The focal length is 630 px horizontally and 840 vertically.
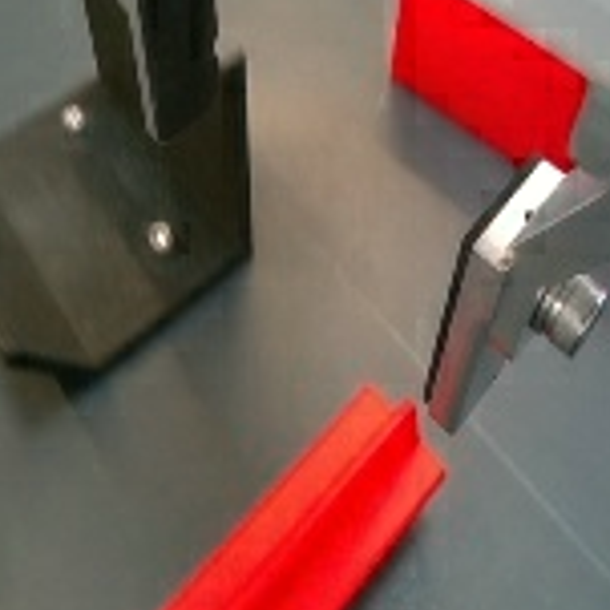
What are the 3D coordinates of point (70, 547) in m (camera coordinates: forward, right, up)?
(0.208, -0.080, -0.062)

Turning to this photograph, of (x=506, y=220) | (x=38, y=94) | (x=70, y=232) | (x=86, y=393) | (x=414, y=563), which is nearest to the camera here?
(x=506, y=220)

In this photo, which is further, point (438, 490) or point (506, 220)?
point (438, 490)

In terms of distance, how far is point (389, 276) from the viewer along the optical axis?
270 millimetres

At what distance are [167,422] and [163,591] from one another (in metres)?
0.05

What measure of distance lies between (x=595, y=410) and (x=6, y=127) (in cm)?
28.5

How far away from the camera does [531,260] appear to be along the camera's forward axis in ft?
0.34

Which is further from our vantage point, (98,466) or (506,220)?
(98,466)

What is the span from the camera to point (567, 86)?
27.0 cm

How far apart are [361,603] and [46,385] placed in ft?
0.44

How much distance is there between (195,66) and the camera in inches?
7.15

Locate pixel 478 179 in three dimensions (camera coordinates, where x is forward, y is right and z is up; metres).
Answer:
(0.299, 0.080, 0.043)

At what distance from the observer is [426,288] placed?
267 millimetres

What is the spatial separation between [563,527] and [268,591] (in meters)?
0.11

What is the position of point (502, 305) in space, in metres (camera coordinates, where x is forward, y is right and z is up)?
(0.112, 0.034, 0.000)

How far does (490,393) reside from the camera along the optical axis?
0.795ft

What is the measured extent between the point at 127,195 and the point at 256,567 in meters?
0.15

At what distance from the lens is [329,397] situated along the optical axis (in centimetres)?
24.0

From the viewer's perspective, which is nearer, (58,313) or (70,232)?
(58,313)

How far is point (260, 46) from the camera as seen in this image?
13.66 inches

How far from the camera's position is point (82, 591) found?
20.0cm

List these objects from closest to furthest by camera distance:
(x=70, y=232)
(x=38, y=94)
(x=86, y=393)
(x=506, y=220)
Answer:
1. (x=506, y=220)
2. (x=86, y=393)
3. (x=70, y=232)
4. (x=38, y=94)

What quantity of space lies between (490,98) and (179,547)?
205 mm
